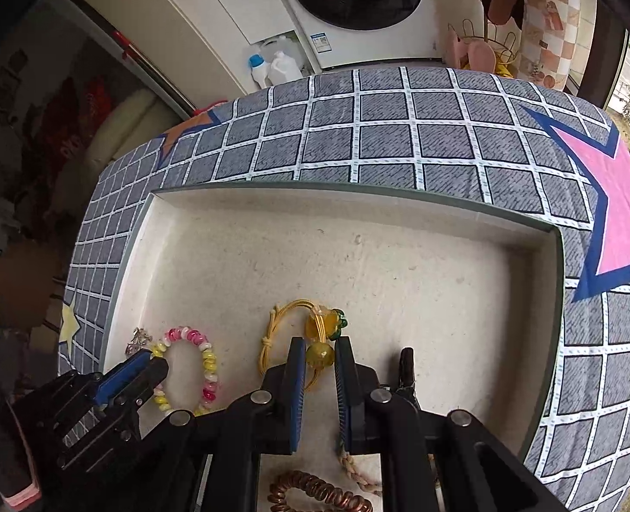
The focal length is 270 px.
1. what's the real distance point (x=286, y=479) to point (x=206, y=88)
Give it in inches. No need to be exact.
About 47 in.
2. how far away is point (x=516, y=187) from the camera in this shot
Give it in inches. No need to be exact.
About 5 in.
3. distance camera point (x=286, y=479)
Give it in inches. No need to be exact.
About 4 in.
4. How much farther away does point (x=206, y=88) sit than point (x=352, y=408)? Give it in inches. No need to be exact.
About 31 in.
5. Next: point (x=395, y=102) or point (x=290, y=326), which is closer to the camera?
Point (x=290, y=326).
6. How far are point (x=395, y=102) and point (x=456, y=108) from each other? Give it in inches. No need to be exact.
About 2 in.
7. What is the distance between the camera and point (x=456, y=108)? Give it in inches. No need to be exact.
About 6 in.
8. Give the 3D distance separating point (x=290, y=326) and point (x=516, y=187). Give it in inches. No need to be exact.
About 7 in.
